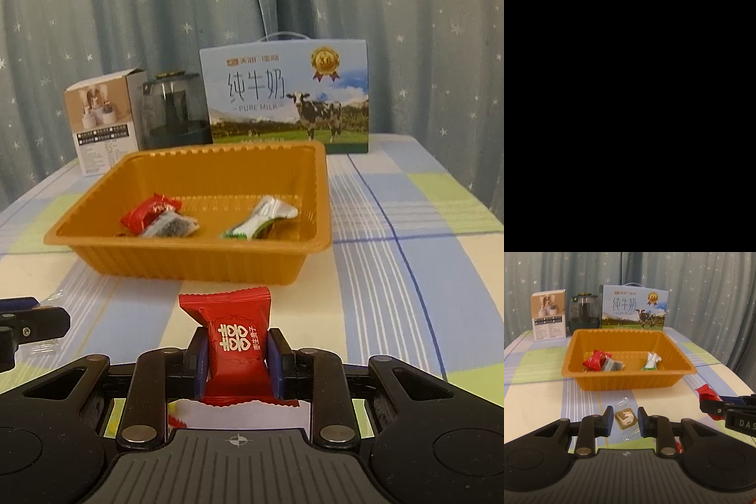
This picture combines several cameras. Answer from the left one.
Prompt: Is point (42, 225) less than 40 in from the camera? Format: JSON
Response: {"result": true}

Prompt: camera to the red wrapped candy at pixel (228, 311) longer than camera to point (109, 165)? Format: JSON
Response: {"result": false}

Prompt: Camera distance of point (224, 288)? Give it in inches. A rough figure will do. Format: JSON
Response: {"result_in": 12}

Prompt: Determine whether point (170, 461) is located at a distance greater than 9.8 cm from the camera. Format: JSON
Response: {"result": false}

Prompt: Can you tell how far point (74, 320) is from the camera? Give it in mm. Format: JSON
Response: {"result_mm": 287}

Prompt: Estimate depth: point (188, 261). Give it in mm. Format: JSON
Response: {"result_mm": 292}

